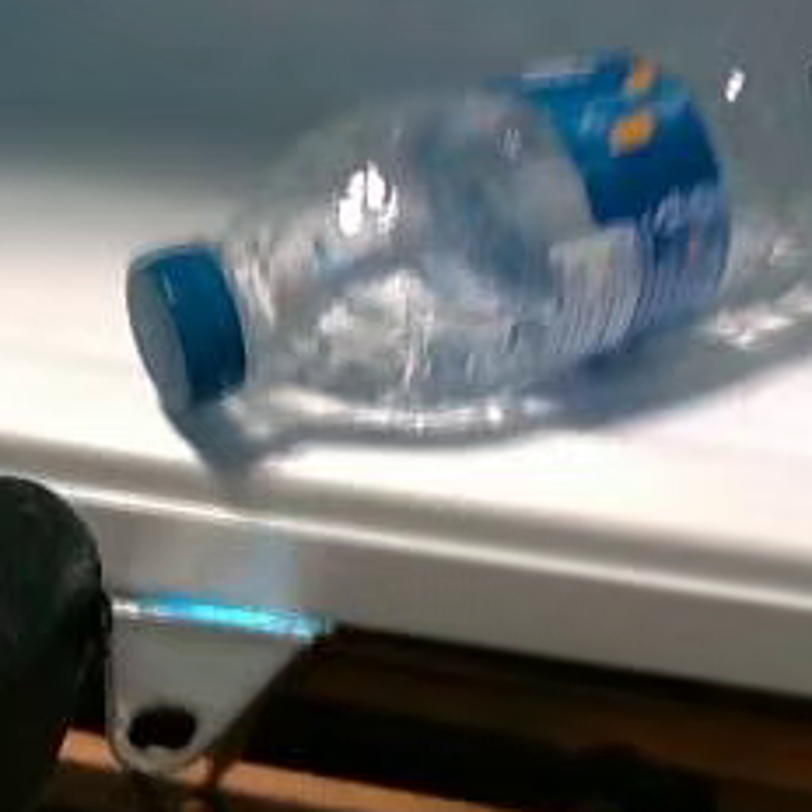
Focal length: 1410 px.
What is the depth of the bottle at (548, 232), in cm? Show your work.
Real size ≈ 5.5 cm
Edges: (507, 83), (584, 364)
Size in the image = √((584 − 507)² + (364 − 83)²) = 291 px
Distance = focal length × real size / size in the image = 1410 × 5.5 / 291 = 26.6 cm
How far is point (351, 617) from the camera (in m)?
0.256
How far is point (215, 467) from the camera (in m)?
0.256
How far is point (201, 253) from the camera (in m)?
0.254
